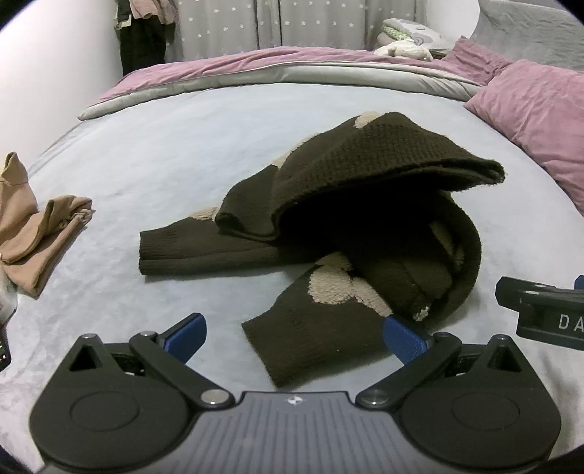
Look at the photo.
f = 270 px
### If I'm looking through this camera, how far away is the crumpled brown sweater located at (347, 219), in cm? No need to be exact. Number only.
25

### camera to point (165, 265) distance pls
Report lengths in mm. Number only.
275

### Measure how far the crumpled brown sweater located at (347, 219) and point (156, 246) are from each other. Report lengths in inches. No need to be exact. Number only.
8

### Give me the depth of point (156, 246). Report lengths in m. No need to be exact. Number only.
0.28

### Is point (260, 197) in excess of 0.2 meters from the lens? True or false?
true

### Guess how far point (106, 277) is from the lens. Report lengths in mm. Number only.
280

